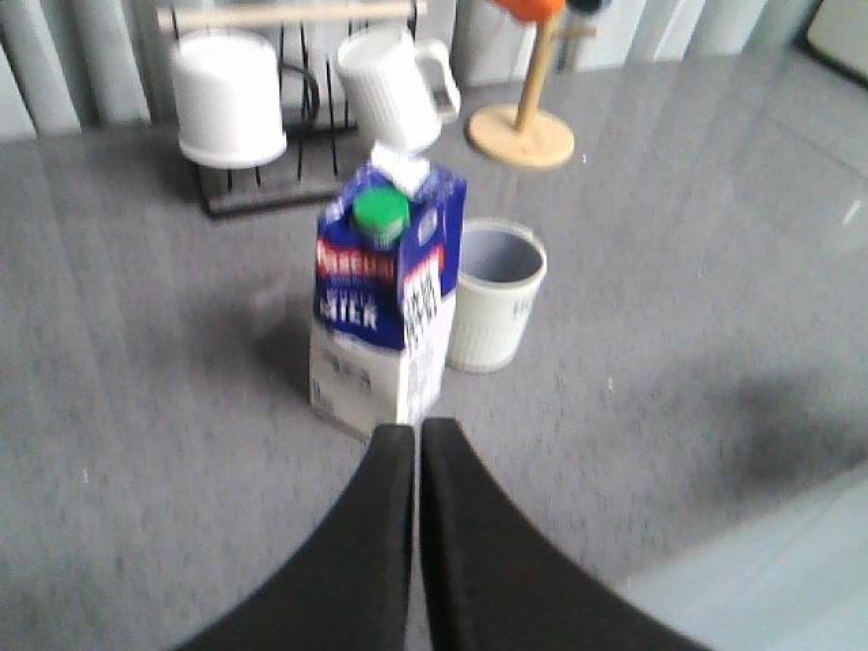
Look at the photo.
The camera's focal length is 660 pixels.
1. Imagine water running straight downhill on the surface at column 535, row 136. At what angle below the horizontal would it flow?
2°.
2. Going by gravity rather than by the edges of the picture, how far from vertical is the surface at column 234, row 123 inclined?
3°.
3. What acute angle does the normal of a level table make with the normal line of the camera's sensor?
43°.
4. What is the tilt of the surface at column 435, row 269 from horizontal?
84°.
